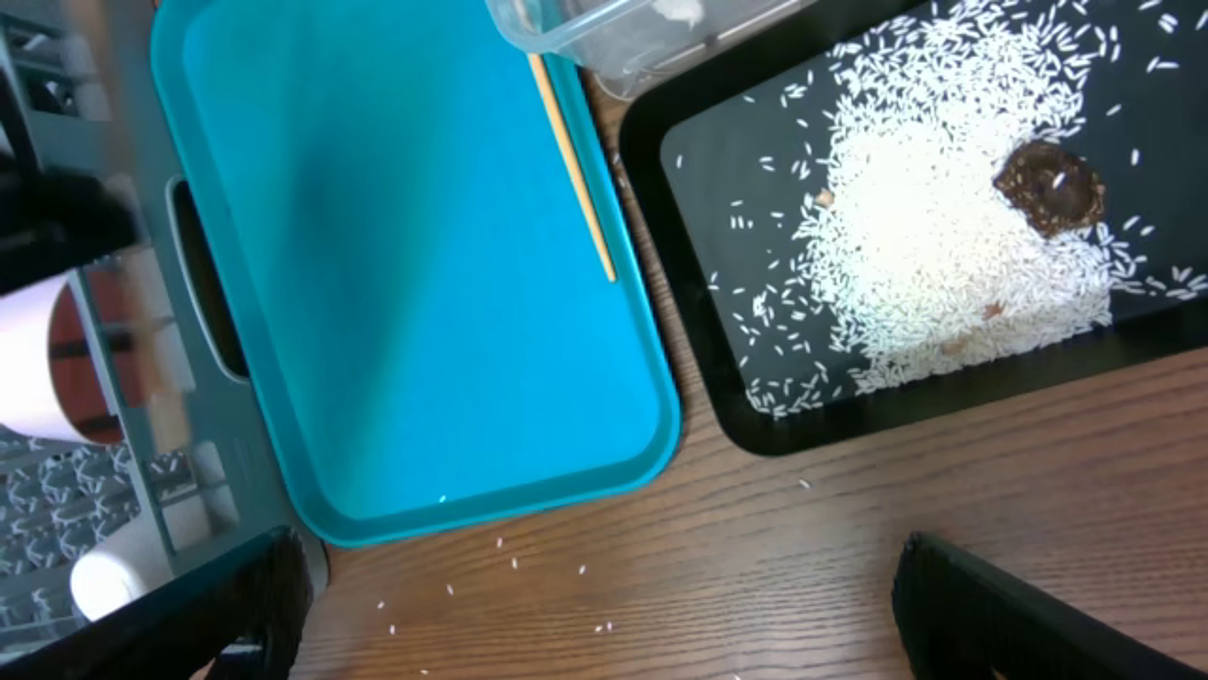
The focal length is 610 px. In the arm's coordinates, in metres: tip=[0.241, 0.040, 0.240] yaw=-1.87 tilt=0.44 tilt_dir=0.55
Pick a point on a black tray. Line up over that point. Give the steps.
Black tray: pixel (1159, 329)
Spot straight below the gripper: (756, 343)
Error right in the picture ≈ 0.166 m
Error up in the picture ≈ 0.018 m
Picture right, in the arm's axes = (cos(yaw), sin(yaw)) = (cos(-1.87), sin(-1.87)) = (-0.295, -0.956)
Picture up, in the arm's axes = (-sin(yaw), cos(yaw)) = (0.956, -0.295)
Move = error right · picture right + error up · picture up = 0.166 · (-0.295, -0.956) + 0.018 · (0.956, -0.295) = (-0.032, -0.164) m
Target = tip + move = (0.241, 0.040) + (-0.032, -0.164) = (0.209, -0.124) m
Distance to move = √((-0.032)² + (-0.164)²) = 0.167 m
Lined up before the move (within 0.02 m)? 0.167 ≥ 0.02, so no
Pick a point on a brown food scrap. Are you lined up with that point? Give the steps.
Brown food scrap: pixel (1050, 186)
Spot straight below the gripper: (756, 343)
Error right in the picture ≈ 0.119 m
Error up in the picture ≈ 0.078 m
Picture right, in the arm's axes = (cos(yaw), sin(yaw)) = (cos(-1.87), sin(-1.87)) = (-0.295, -0.956)
Picture up, in the arm's axes = (-sin(yaw), cos(yaw)) = (0.956, -0.295)
Move = error right · picture right + error up · picture up = 0.119 · (-0.295, -0.956) + 0.078 · (0.956, -0.295) = (0.039, -0.137) m
Target = tip + move = (0.241, 0.040) + (0.039, -0.137) = (0.280, -0.097) m
Distance to move = √(0.039² + (-0.137)²) = 0.142 m
Lined up (within 0.02 m)? 0.142 ≥ 0.02, so no
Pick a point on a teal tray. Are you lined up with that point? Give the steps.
Teal tray: pixel (463, 384)
Spot straight below the gripper: (756, 343)
Error right in the picture ≈ -0.183 m
Error up in the picture ≈ -0.038 m
Picture right, in the arm's axes = (cos(yaw), sin(yaw)) = (cos(-1.87), sin(-1.87)) = (-0.295, -0.956)
Picture up, in the arm's axes = (-sin(yaw), cos(yaw)) = (0.956, -0.295)
Move = error right · picture right + error up · picture up = -0.183 · (-0.295, -0.956) + (-0.038) · (0.956, -0.295) = (0.018, 0.186) m
Target = tip + move = (0.241, 0.040) + (0.018, 0.186) = (0.259, 0.226) m
Distance to move = √(0.018² + 0.186²) = 0.187 m
Lined up (within 0.02 m)? 0.187 ≥ 0.02, so no
